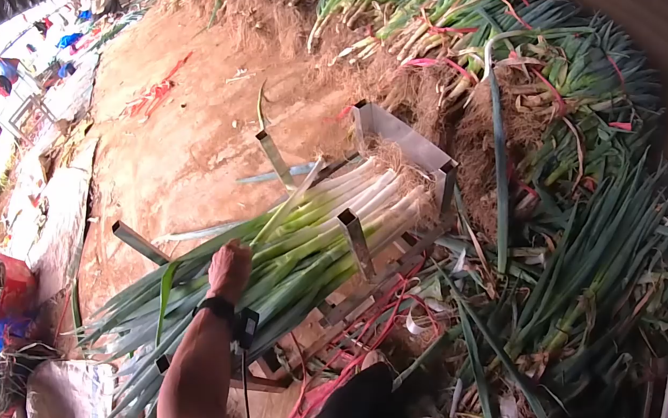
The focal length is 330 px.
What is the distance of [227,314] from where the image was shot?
441 millimetres

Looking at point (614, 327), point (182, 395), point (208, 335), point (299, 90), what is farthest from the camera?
point (299, 90)

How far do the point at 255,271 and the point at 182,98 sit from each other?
1.477m

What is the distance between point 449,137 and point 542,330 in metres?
0.621

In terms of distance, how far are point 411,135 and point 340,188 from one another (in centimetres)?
22.3

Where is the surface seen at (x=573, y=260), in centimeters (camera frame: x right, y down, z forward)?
(63.2, 11.9, 69.1)

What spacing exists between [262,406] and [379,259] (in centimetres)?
51.5

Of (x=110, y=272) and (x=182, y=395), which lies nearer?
(x=182, y=395)

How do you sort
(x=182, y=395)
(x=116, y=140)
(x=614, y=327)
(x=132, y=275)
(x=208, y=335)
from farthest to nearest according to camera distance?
1. (x=116, y=140)
2. (x=132, y=275)
3. (x=614, y=327)
4. (x=208, y=335)
5. (x=182, y=395)

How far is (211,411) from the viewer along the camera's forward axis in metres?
0.285

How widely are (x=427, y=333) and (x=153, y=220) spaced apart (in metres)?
1.129

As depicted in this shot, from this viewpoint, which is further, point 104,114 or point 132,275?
point 104,114

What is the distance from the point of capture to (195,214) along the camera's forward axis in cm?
118.9

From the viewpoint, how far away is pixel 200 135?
143.8 cm

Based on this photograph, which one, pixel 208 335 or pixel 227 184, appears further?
pixel 227 184

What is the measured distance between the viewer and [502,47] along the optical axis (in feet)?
2.893

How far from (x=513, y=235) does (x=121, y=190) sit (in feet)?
5.477

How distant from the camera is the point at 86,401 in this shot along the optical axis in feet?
2.768

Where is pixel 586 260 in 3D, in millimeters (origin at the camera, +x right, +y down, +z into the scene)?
(652, 115, 657)

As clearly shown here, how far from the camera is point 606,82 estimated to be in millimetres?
742

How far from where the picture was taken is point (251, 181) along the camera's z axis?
1180 mm

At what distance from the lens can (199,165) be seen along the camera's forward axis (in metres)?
1.325

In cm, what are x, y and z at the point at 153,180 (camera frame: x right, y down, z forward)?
(-83.3, -15.0, 136.0)
